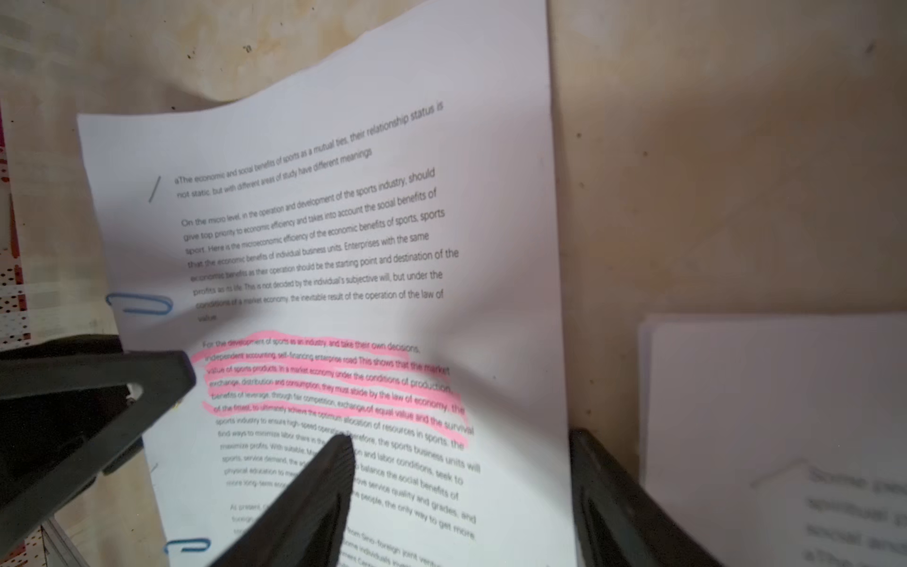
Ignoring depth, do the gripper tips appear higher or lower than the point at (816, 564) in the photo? Higher.
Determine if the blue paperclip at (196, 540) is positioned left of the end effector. Yep.
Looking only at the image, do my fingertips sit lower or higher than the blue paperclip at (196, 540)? Higher.
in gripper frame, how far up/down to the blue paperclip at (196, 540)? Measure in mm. 153 millimeters down.
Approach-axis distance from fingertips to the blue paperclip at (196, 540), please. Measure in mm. 53 millimeters.
